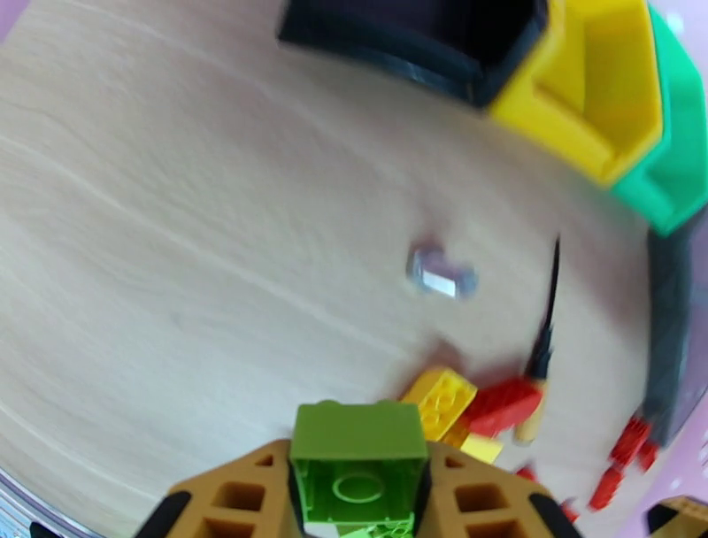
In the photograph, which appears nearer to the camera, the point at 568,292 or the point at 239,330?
the point at 239,330

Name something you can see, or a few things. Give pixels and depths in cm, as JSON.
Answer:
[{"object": "black bin", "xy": [417, 35], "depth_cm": 15.2}, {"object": "lime green lego", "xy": [358, 452], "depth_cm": 7.7}]

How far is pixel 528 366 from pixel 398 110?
209 millimetres

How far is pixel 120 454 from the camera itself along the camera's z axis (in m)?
0.190

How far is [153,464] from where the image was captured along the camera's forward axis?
0.647ft

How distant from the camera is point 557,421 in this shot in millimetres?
288

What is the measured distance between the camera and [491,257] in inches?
9.22

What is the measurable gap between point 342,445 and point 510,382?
0.698 ft

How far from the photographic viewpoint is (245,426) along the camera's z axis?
0.689 ft

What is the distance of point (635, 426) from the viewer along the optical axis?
0.327m

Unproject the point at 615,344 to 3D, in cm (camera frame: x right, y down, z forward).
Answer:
(25.7, 6.7, 29.4)

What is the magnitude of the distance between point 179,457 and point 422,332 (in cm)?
18.2

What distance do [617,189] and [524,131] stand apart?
102 millimetres

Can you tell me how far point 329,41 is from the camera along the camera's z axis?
0.152 meters

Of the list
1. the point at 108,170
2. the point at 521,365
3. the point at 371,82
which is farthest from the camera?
the point at 521,365

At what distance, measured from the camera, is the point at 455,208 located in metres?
0.221

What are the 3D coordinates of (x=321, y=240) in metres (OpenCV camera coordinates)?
(-0.019, -0.020, 0.203)

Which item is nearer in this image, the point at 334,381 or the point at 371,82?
the point at 371,82
